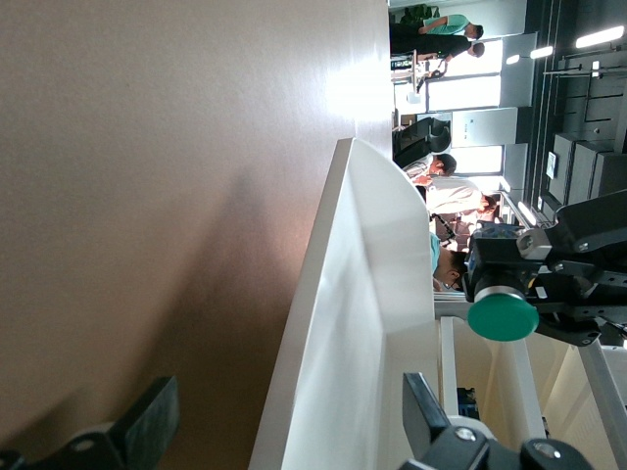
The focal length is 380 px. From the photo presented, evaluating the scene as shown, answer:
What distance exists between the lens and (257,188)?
0.29 meters

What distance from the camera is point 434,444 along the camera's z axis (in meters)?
0.10

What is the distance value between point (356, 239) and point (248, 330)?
117 millimetres

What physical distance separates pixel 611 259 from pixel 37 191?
0.37m

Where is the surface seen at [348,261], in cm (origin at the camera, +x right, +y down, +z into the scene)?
(2.5, 1.8, 30.0)

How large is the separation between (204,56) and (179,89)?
3.6 cm

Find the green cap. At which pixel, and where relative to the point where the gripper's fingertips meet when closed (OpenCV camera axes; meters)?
(503,315), offset (0.165, 0.002, 0.150)

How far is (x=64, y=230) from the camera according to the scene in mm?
134

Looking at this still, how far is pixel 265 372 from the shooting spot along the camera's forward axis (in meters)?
0.31

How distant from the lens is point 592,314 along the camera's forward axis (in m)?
0.32

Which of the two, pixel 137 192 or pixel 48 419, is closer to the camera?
pixel 48 419

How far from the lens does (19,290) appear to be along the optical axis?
0.12 metres

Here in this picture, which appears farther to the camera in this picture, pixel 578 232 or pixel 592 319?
pixel 592 319

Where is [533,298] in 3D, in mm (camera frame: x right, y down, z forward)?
(190, 52, 330)

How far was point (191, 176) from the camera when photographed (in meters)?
0.21

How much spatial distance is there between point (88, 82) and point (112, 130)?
0.02 meters

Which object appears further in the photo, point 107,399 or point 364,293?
point 364,293

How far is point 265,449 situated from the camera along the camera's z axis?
13.6 cm
